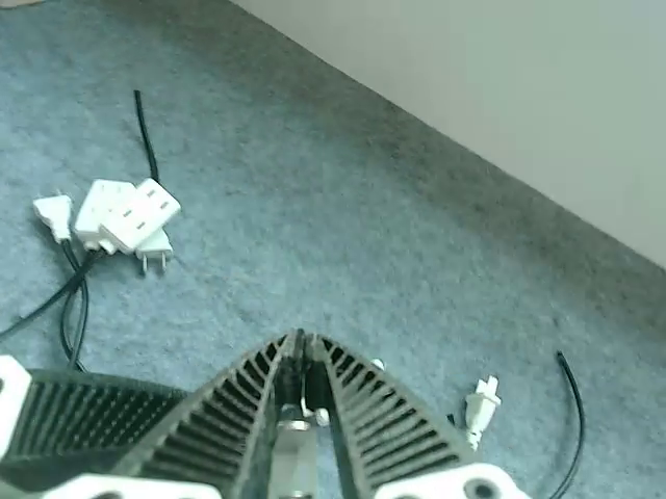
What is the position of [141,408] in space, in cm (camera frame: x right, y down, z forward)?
(-5.3, 4.1, 12.2)

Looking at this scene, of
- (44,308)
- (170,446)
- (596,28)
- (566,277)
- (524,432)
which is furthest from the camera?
(566,277)

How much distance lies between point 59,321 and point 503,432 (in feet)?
0.98

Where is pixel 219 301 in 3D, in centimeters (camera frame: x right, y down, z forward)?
(-8.7, 3.6, 32.7)

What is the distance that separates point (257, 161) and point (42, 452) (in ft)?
1.05

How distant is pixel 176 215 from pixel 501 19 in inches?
12.32

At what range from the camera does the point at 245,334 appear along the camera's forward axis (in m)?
0.32

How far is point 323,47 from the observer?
51.6cm

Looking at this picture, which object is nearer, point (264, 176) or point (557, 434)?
point (557, 434)

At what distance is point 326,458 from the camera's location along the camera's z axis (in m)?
0.29

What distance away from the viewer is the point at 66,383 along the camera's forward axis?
115 mm

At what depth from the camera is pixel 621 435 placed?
339 millimetres

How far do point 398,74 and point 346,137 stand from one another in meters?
0.10

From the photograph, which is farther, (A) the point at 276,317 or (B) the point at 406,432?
(A) the point at 276,317

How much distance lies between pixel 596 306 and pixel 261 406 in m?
0.38

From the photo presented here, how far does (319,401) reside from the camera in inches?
4.35

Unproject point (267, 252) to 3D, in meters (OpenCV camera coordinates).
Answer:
(-0.058, 0.001, 0.358)

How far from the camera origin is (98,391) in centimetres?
11.8

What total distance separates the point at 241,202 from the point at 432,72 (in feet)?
0.76

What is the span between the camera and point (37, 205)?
12.98 inches

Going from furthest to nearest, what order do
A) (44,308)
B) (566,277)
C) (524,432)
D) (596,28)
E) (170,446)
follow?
(566,277), (596,28), (524,432), (44,308), (170,446)

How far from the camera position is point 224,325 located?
318 mm

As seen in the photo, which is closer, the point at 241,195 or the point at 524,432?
the point at 524,432
